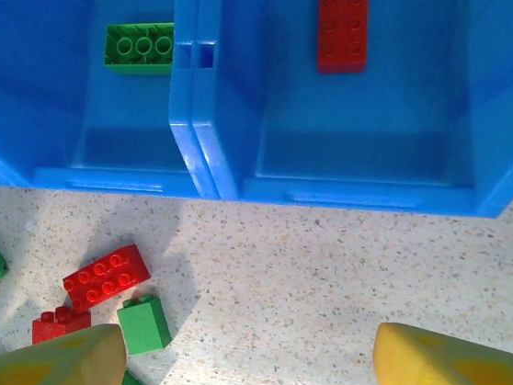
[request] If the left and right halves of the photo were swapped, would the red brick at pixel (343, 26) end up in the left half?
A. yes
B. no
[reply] A
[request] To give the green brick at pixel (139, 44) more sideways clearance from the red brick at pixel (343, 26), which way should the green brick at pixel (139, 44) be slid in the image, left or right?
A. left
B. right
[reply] A
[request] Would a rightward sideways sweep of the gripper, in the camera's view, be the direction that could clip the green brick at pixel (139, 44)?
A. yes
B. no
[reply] B
